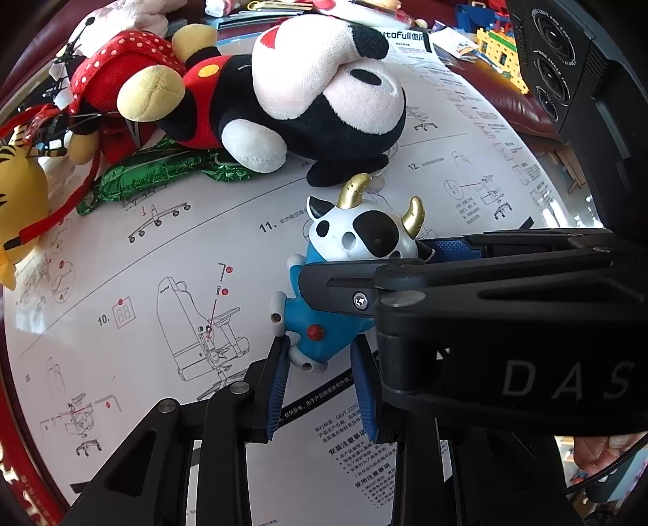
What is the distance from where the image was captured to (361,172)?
0.148 metres

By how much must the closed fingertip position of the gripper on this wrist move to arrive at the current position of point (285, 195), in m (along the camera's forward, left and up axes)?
(0.030, 0.025, 0.088)

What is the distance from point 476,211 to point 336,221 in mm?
157

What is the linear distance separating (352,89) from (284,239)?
95 mm

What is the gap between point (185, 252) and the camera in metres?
0.138

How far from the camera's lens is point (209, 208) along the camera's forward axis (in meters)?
0.150

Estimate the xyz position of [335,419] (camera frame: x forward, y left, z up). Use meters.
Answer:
(0.122, -0.007, -0.080)

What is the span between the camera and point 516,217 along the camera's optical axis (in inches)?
7.79

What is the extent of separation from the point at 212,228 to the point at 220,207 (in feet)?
0.052

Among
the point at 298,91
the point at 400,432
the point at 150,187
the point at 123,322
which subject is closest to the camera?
the point at 400,432

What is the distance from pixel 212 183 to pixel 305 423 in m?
0.165

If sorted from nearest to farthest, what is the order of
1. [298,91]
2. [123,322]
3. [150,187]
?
[298,91]
[123,322]
[150,187]

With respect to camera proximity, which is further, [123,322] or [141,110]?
[123,322]

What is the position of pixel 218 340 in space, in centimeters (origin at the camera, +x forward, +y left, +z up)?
(12.7, 5.8, -3.6)

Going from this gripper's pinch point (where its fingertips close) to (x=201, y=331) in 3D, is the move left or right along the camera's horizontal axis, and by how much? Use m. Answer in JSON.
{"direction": "left", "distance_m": 0.069}

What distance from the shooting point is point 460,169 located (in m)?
0.200

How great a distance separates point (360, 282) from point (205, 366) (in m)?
0.101

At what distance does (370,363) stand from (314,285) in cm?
3.8

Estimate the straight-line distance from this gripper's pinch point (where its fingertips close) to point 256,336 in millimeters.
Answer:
37

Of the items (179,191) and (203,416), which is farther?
(179,191)

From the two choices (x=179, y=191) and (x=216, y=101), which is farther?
(x=179, y=191)

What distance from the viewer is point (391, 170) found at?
18.2 cm

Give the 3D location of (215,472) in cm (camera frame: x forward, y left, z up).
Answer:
(4.1, 2.6, -4.7)

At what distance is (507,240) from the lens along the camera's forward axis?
0.091 metres

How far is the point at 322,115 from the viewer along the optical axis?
4.17 inches

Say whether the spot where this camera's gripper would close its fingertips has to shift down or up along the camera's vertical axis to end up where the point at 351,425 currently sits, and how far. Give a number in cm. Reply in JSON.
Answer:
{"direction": "down", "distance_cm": 5.0}

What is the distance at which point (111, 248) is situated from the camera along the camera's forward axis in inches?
5.11
